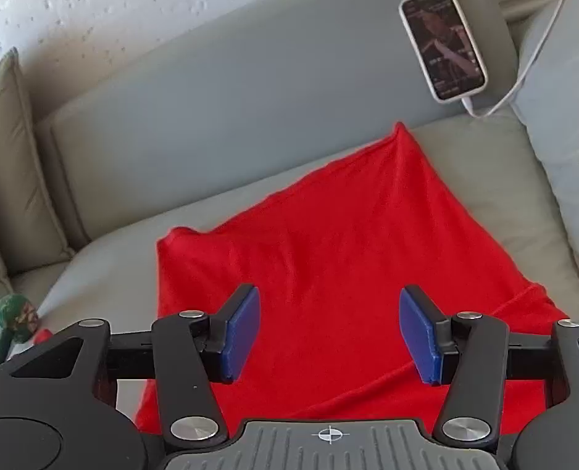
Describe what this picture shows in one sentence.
A gripper with two fingers is held over a red cloth spread on a light grey sofa, with a phone plugged into a white cable resting near the backrest.

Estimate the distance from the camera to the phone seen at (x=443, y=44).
0.572 m

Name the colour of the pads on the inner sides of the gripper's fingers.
Blue

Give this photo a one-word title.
Sofa

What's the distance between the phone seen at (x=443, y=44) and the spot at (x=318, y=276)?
0.366 m

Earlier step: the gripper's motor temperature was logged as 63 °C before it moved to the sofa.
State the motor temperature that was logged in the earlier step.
63 °C

